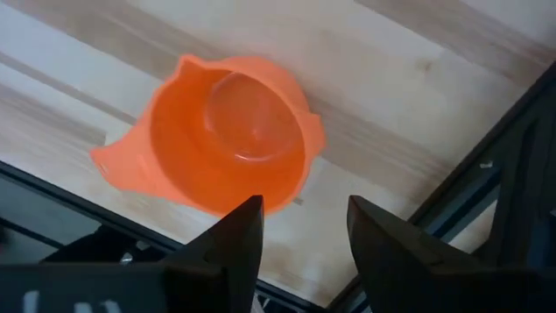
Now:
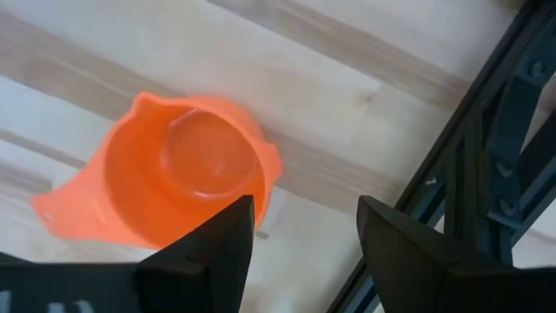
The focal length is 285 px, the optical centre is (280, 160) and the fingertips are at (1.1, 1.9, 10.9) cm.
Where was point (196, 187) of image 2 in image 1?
[238, 149]
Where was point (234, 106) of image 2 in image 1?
[278, 71]
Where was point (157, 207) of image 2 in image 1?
[200, 166]
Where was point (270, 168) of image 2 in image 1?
[311, 139]
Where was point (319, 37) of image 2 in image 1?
out of view
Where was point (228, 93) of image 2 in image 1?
[273, 55]
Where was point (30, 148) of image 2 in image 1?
[86, 102]
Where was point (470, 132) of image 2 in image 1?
[548, 113]
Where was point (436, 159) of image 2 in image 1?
[497, 140]
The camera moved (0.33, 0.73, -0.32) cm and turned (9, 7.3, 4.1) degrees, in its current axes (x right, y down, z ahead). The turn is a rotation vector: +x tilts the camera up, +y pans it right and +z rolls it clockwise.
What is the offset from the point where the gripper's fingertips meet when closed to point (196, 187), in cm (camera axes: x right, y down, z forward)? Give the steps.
Match in image 1: (238, 149)
Lens distortion: small
Corrected for the turn = (238, 149) rotated by (-9, -7.3, -4.1) degrees = (200, 199)
Parallax in y = 199 - 187 = 12 px
Pixels from centre = 199 - 160 = 39 px
Depth = (focal length * move down - pixels from centre * move ahead) / parallax = (285 * 0.73 - 39 * (-0.32)) / 12 = (208.05 - (-12.48)) / 12 = 220.53 / 12 = 18.4 cm
Right of the camera = (x - centre x) * depth / focal length = (196 - 280) * 18.4 / 285 = -5.4 cm
Down from the camera = (y - centre y) * depth / focal length = (187 - 160) * 18.4 / 285 = 1.7 cm
Offset = (right, down, depth) - fingertips = (-5.4, 1.7, 18.4) - (1.1, 1.9, 10.9) = (-6.5, -0.2, 7.5) cm
Between the fingers? no
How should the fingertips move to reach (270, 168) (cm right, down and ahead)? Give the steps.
Match in image 1: (311, 139)
Lens distortion: small
Corrected for the turn = (311, 139) rotated by (-9, -7.3, -4.1) degrees = (275, 183)
Parallax in y = 183 - 168 = 15 px
Pixels from centre = 183 - 160 = 23 px
Depth = (focal length * move down - pixels from centre * move ahead) / parallax = (285 * 0.73 - 23 * (-0.32)) / 15 = (208.05 - (-7.36)) / 15 = 215.41 / 15 = 14.4 cm
Right of the camera = (x - centre x) * depth / focal length = (270 - 280) * 14.4 / 285 = -0.5 cm
Down from the camera = (y - centre y) * depth / focal length = (168 - 160) * 14.4 / 285 = 0.4 cm
Offset = (right, down, depth) - fingertips = (-0.5, 0.4, 14.4) - (1.1, 1.9, 10.9) = (-1.6, -1.5, 3.5) cm
Between the fingers? no
